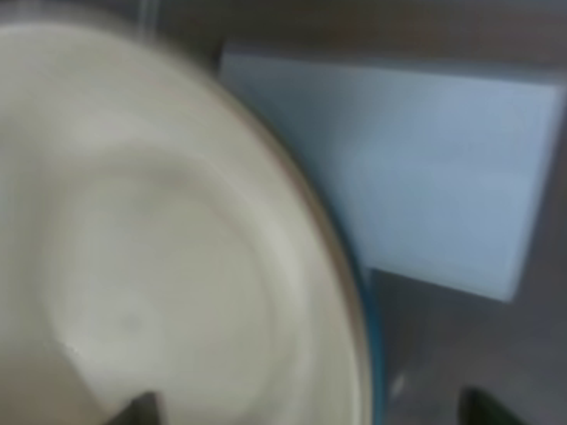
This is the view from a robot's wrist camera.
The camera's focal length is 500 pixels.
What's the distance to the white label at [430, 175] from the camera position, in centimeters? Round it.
17
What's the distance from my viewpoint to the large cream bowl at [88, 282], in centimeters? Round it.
22
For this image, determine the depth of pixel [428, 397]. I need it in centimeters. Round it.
18
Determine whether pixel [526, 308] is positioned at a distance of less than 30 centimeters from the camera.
Yes
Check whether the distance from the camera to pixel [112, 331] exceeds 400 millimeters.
No
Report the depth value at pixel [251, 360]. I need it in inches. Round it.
8
